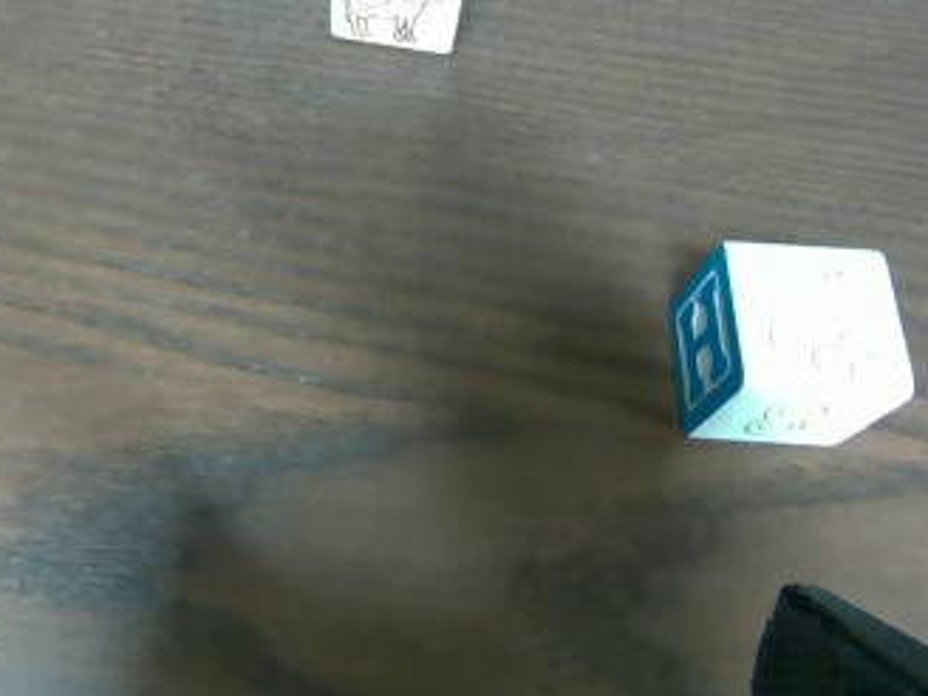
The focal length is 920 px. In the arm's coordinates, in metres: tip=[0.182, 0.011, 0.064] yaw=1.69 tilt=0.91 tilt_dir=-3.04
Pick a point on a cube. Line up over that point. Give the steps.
Cube: pixel (785, 318)
Where the gripper would land: (311, 687)
Offset right in the picture ≈ 0.084 m
Offset up in the picture ≈ 0.059 m
Picture right, in the arm's axes = (cos(yaw), sin(yaw)) = (cos(1.69), sin(1.69)) = (-0.119, 0.993)
Picture up, in the arm's axes = (-sin(yaw), cos(yaw)) = (-0.993, -0.119)
Move = offset right × picture right + offset up × picture up = 0.084 × (-0.119, 0.993) + 0.059 × (-0.993, -0.119) = (-0.069, 0.076) m
Goal = tip + move = (0.182, 0.011) + (-0.069, 0.076) = (0.113, 0.087) m
Length of the move = √((-0.069)² + 0.076²) = 0.103 m
Already lined up (within 0.02 m)? 0.103 ≥ 0.02, so no
